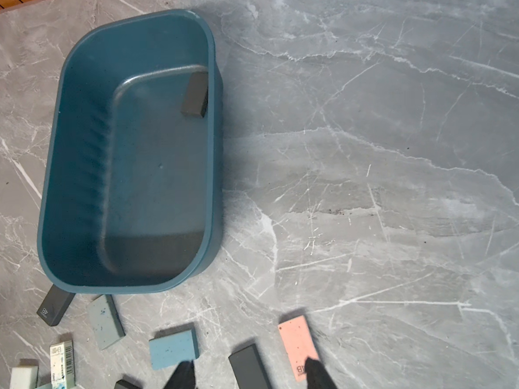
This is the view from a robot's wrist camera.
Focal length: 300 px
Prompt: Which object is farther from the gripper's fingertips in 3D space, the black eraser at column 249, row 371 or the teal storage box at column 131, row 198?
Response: The teal storage box

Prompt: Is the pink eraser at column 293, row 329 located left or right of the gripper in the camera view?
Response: Right

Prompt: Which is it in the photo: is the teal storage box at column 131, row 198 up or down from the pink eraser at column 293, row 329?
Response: Up

